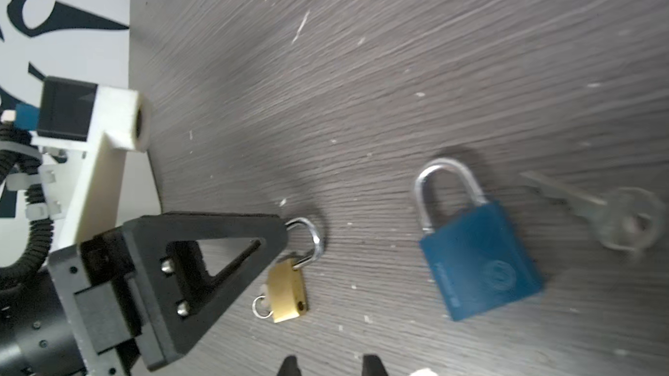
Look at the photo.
> If depth is the z coordinate along the optical axis, pointing away from the lens, is the depth of the brass padlock at (288, 294) lower than that of the blue padlock at (478, 264)?
[1] yes
[2] no
[2] no
> Keeping the blue padlock at (478, 264) visible while masking the brass padlock at (288, 294), from which side of the image should a card slide in: left or right?
[1] left
[2] right
[1] left
> In a coordinate system for this image where y increases upward, would the silver key at (595, 205) get a higher y value than the blue padlock at (478, 264)?
[1] no
[2] yes
[2] yes
> Stitching this image onto the right end of a panorama, would the silver key at (595, 205) sit nearer the stitch line than the far edge?
[1] no
[2] yes
[1] no
> Is the claim 'the blue padlock at (478, 264) is nearer the camera than the brass padlock at (288, 294)' false?
[1] no
[2] yes
[1] no
> Would it be false to say the brass padlock at (288, 294) is to the left of the blue padlock at (478, 264) from the camera's view?
[1] no
[2] yes
[1] no
